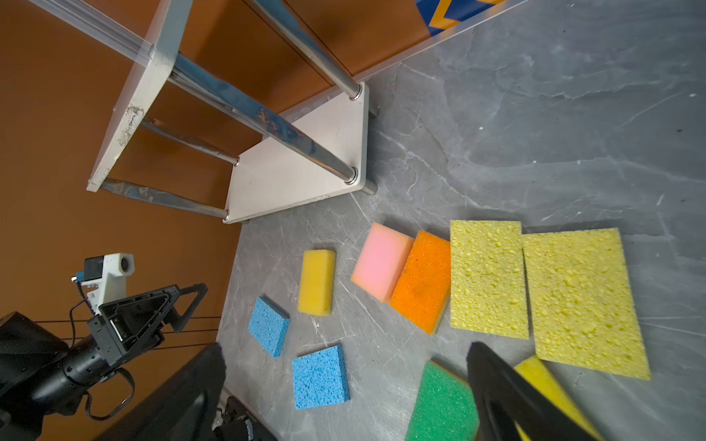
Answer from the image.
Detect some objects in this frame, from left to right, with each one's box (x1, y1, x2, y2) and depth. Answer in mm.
1. blue sponge: [248, 297, 289, 358]; 542 mm
2. blue sponge: [292, 345, 350, 409]; 421 mm
3. yellow sponge: [297, 250, 336, 316]; 464 mm
4. pink sponge: [351, 223, 414, 303]; 379 mm
5. orange sponge: [390, 231, 451, 334]; 340 mm
6. green sponge: [405, 362, 479, 441]; 289 mm
7. yellow sponge: [450, 220, 528, 339]; 285 mm
8. yellow sponge: [523, 229, 650, 380]; 236 mm

